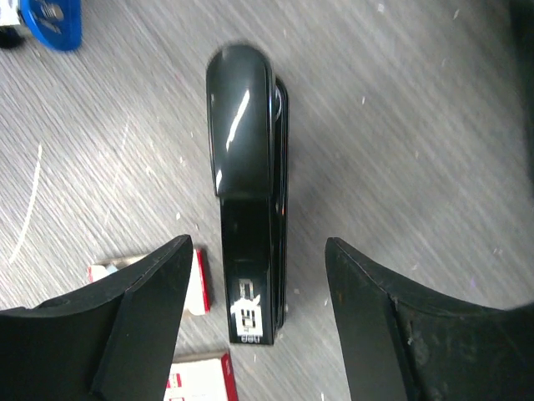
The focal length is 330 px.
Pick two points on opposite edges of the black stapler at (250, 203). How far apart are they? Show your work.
True span ≈ 13.9 cm
Opposite edges: (245, 44), (255, 344)
Span in pixels = √((255 - 245)² + (344 - 44)²) = 300 px
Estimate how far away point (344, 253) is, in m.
0.12
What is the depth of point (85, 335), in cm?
6.2
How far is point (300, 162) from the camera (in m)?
0.20
